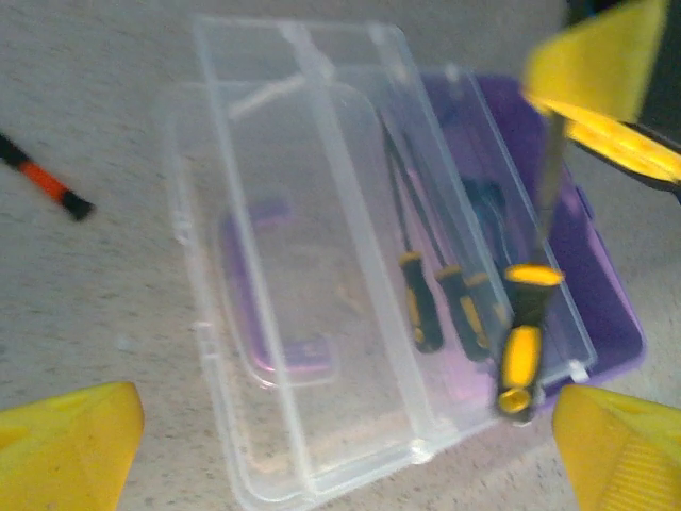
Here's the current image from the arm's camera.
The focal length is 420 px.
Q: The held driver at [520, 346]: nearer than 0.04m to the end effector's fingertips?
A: no
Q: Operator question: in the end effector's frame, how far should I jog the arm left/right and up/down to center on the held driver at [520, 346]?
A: right by 0.064m; down by 0.026m
